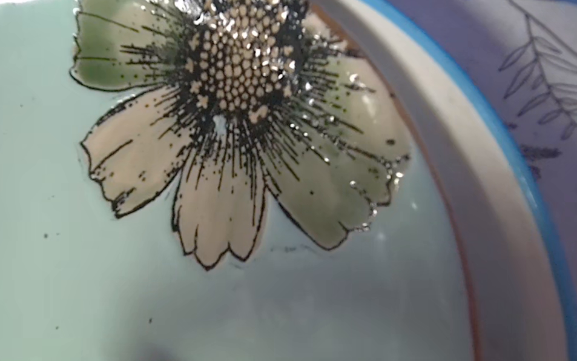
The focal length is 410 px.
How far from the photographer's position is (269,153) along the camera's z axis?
0.106 m

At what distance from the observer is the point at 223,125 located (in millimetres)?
110

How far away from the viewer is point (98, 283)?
0.118m

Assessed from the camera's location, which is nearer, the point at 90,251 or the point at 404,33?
the point at 404,33

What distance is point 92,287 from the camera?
0.389 feet

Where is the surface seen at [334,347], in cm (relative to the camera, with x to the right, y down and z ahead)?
(1.1, 3.8, 10.1)

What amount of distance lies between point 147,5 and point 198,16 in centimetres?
1.6

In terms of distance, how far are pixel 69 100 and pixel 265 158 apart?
0.063 metres

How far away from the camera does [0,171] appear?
0.398 feet

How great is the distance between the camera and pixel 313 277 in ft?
0.337

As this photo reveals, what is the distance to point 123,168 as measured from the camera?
0.381 feet

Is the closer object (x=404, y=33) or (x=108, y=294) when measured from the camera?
(x=404, y=33)

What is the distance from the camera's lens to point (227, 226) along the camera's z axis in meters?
0.111

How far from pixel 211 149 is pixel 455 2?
2.86 inches

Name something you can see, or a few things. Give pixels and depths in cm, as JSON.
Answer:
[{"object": "mint-green flower plate", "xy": [114, 304], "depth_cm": 11.7}]

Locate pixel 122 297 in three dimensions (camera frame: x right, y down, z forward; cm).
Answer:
(-5.0, 3.3, 11.7)

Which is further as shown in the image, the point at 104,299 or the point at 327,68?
the point at 104,299

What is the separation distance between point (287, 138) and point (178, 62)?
0.038 meters
